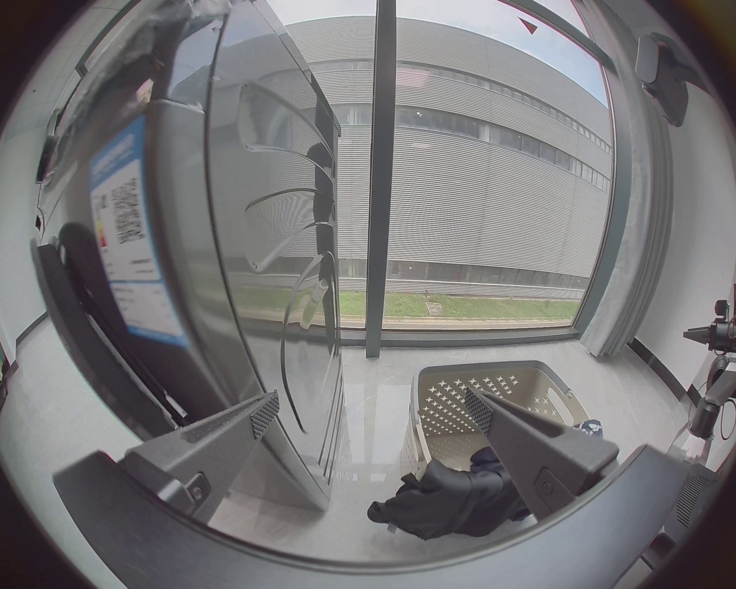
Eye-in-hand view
distant one of the basket seen at <490, 366>, pixel <460, 313>: pixel <460, 313>
distant one of pixel <503, 243>, pixel <311, 137>: pixel <503, 243>
distant one of pixel <189, 311>, pixel <457, 237>: pixel <457, 237>
pixel <207, 361> distance from viewpoint (millimetres): 87
point-to-point distance the basket seen at <490, 366>–pixel <457, 237> (millimetres): 604
pixel <204, 175> camera depth (millimetres): 69
